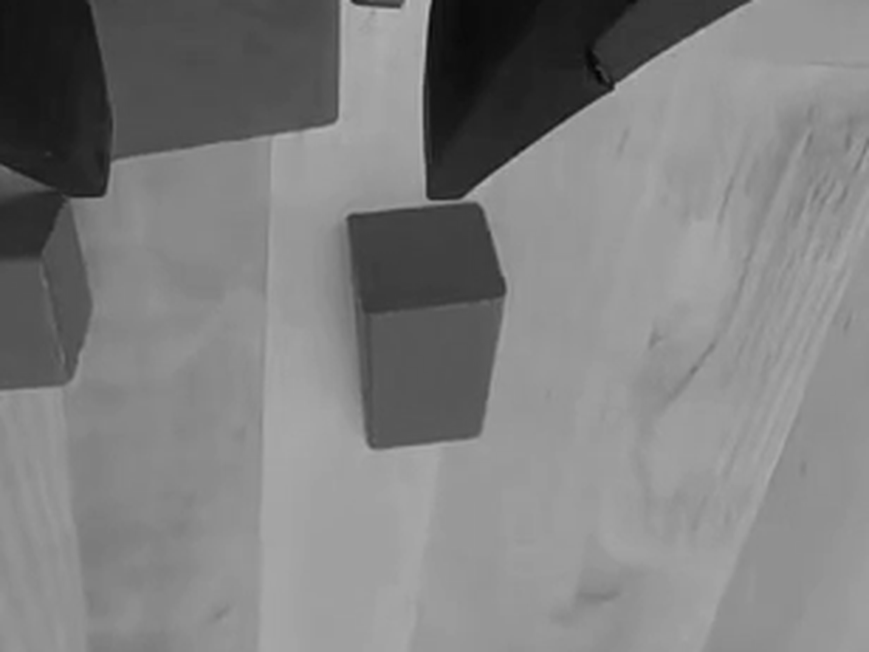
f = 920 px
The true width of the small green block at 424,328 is 1.2 in.
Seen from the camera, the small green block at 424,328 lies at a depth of 7.4 in.
